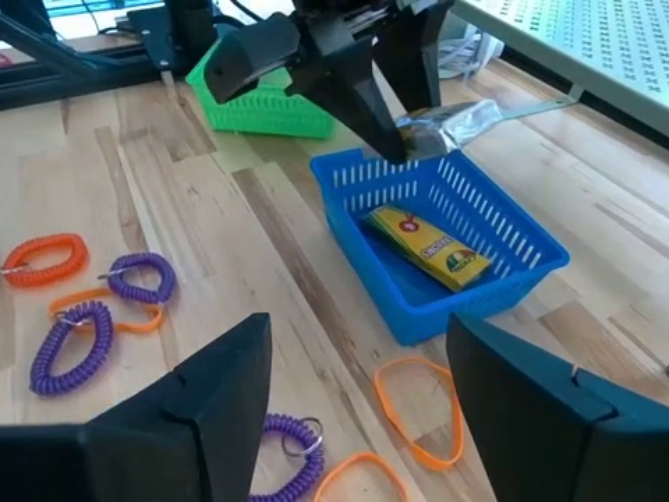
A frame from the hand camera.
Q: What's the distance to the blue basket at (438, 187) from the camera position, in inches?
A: Its depth is about 14.5 inches.
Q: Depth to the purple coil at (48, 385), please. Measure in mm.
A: 257 millimetres, roughly.
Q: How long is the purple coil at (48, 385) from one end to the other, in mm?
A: I'd say 59 millimetres.
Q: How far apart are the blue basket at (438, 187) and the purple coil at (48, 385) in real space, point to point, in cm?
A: roughly 30.4 centimetres
